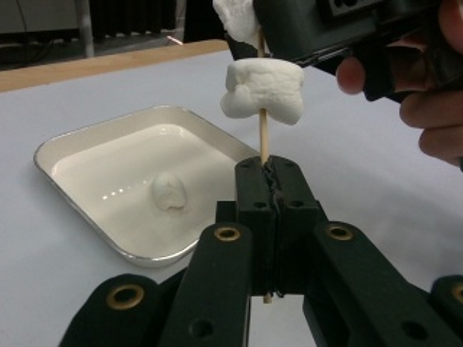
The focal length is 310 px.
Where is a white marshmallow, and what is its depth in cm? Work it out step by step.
Position in the image: (278, 81)
Opposite edges: (262, 107), (267, 59)
Apparent size = √((267 - 262)² + (107 - 59)²) = 48 px
True size ≈ 1.6 cm
Depth = focal length × true size / apparent size = 310 × 1.6 / 48 = 10.3 cm
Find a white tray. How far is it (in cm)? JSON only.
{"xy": [100, 162], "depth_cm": 26.1}
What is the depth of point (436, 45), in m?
0.14
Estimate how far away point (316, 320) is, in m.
0.07
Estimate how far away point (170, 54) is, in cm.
51.3
